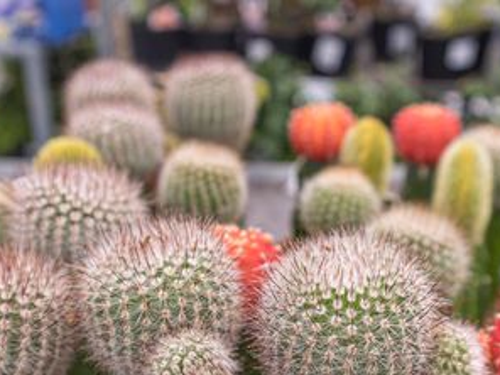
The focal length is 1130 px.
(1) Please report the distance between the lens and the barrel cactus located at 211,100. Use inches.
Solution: 22.1 in.
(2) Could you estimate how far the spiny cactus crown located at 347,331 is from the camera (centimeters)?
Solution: The camera is 33.9 cm from the spiny cactus crown located at 347,331.
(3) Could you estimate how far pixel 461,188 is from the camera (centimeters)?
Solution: Depth: 47.7 cm.
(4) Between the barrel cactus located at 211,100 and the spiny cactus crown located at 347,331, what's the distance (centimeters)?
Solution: It comes to 25.4 cm.
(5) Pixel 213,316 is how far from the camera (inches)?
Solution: 14.1 in or so.
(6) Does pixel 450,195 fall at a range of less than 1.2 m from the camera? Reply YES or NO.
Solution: YES
